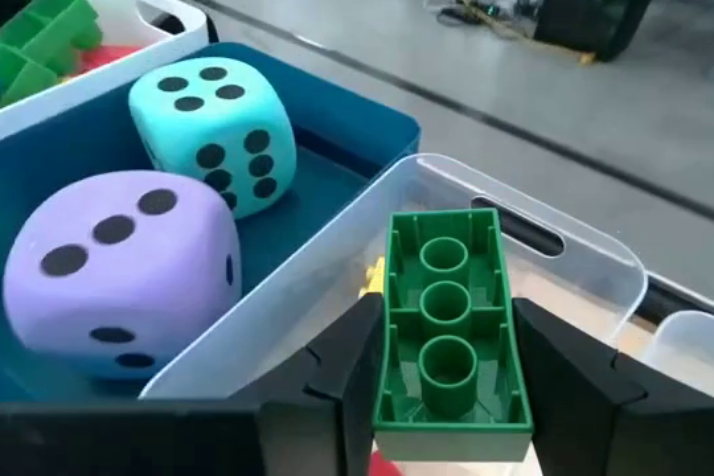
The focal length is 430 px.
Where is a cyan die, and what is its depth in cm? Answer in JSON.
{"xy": [208, 111], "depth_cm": 24.7}
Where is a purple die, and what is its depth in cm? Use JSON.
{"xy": [122, 275], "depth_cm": 17.6}
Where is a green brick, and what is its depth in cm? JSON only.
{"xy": [451, 407], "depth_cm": 9.1}
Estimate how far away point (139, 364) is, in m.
0.207
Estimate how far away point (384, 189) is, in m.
0.231
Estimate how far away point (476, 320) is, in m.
0.101
